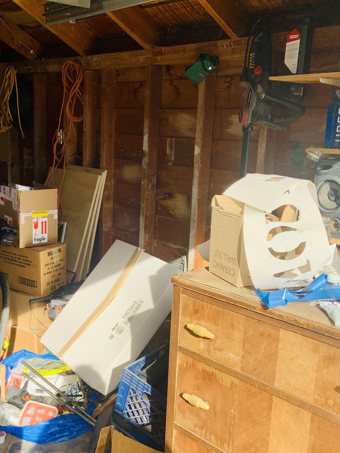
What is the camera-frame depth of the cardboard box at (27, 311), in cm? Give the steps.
Edge pixels: (8, 321), (51, 321)
Physical size parallel to the image plane: about 28.8 cm
Size in the image = 51 - 8 = 43 px
Focal length: about 500 px
Distance = focal length * physical size / size in the image = 500 * 28.8 / 43 = 334.9 cm
